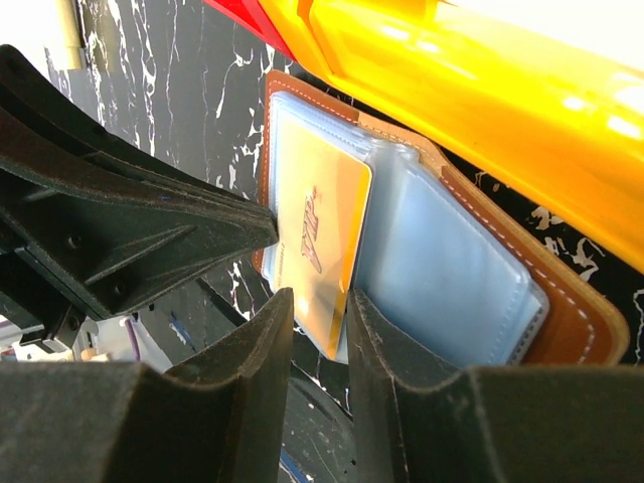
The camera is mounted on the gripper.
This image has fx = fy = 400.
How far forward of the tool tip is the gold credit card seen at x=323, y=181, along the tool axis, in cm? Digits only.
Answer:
2.5
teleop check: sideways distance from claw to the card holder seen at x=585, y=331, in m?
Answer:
0.061 right
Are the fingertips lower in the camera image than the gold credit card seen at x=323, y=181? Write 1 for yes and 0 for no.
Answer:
1
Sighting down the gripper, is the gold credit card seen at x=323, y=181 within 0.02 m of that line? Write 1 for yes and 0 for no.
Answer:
0
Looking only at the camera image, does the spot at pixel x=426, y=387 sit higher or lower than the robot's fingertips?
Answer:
lower
